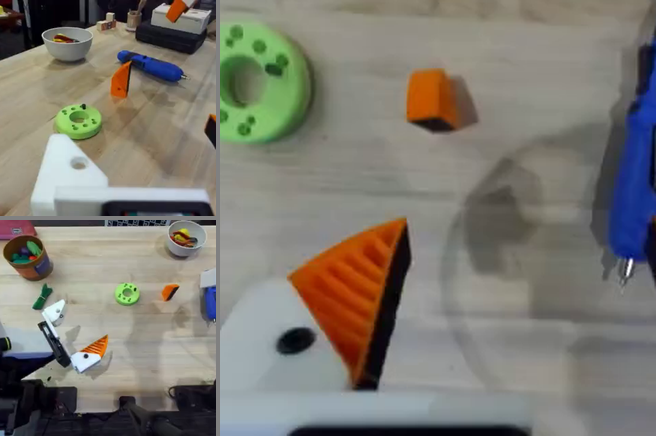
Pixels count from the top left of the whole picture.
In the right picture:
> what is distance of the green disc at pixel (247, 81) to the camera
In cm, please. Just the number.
40.7
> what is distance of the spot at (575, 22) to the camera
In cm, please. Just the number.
36.1
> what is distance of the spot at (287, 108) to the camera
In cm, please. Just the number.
38.5
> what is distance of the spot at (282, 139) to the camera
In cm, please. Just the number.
40.9
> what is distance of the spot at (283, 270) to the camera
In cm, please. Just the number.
42.1
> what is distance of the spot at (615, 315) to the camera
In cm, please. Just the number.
37.4
